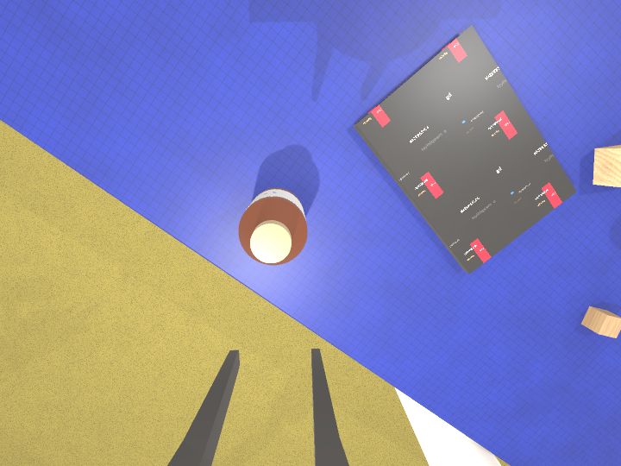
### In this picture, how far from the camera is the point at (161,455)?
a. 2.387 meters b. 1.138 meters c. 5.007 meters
b. 1.138 meters

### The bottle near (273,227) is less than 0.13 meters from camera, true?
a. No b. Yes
a. No

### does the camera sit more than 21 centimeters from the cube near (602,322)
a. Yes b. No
a. Yes

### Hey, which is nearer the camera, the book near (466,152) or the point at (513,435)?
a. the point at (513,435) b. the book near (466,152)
b. the book near (466,152)

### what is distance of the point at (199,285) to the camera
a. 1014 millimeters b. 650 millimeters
a. 1014 millimeters

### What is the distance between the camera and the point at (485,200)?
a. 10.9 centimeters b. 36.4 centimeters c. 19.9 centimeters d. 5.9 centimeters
b. 36.4 centimeters

